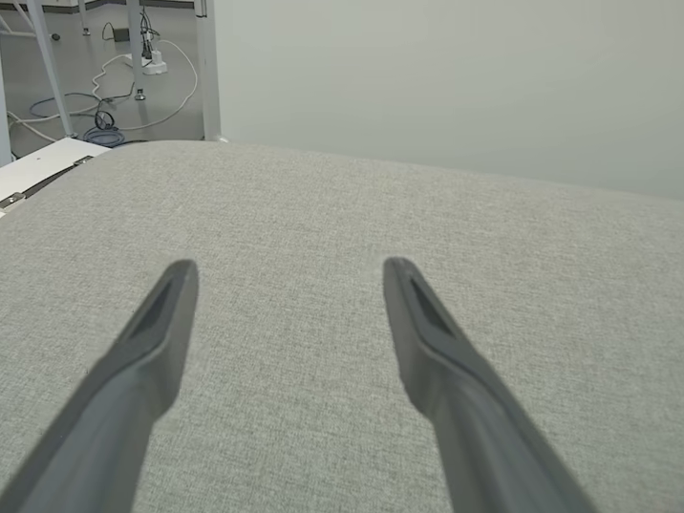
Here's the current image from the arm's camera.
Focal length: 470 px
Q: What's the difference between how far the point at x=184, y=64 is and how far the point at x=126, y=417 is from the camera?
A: 1791 millimetres
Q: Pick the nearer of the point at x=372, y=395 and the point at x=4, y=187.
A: The point at x=372, y=395
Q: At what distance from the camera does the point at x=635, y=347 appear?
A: 263 millimetres
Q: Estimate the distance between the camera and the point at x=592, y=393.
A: 237 millimetres
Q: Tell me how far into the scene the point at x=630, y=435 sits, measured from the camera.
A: 222 millimetres
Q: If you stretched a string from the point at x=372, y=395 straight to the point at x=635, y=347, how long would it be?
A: 143 millimetres
